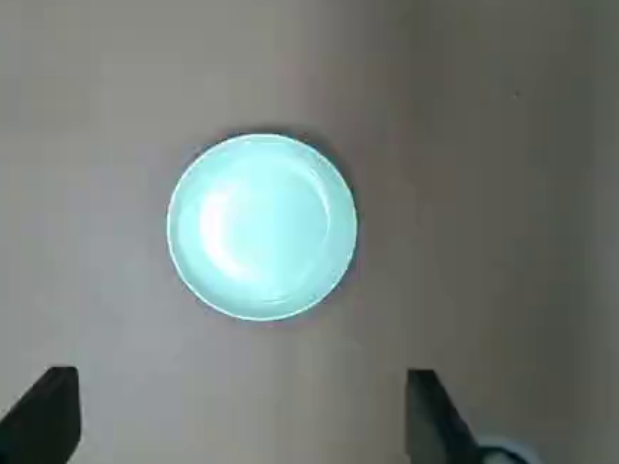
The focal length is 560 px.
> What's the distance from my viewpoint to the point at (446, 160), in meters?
It's about 0.611 meters away.
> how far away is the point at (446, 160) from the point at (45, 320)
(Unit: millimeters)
It comes to 477 millimeters.
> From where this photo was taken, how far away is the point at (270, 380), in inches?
The depth is 25.0 inches.
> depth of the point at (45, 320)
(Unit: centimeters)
Depth: 60.4 centimeters.
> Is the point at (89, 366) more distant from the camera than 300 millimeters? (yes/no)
yes
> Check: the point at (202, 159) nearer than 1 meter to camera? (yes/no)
yes
